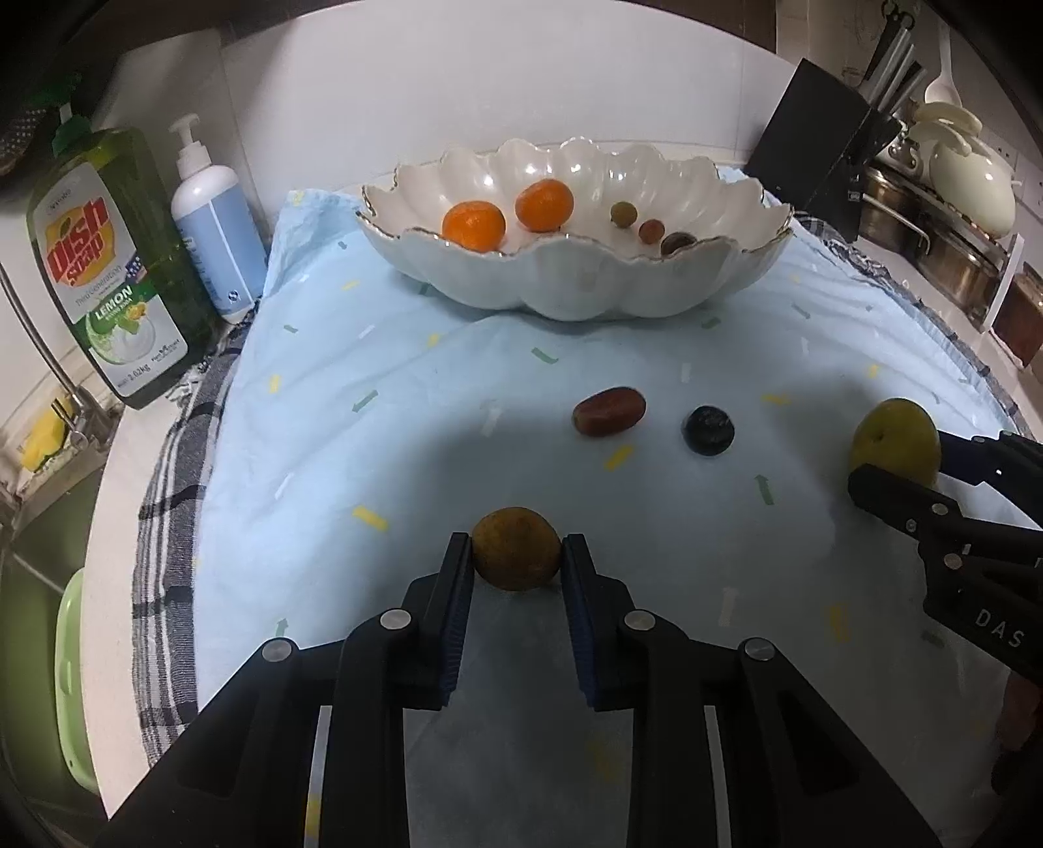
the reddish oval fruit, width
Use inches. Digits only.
0.7

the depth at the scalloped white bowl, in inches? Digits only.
6.1

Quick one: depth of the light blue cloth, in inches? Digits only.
6.3

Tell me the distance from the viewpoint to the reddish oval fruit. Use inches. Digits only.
6.2

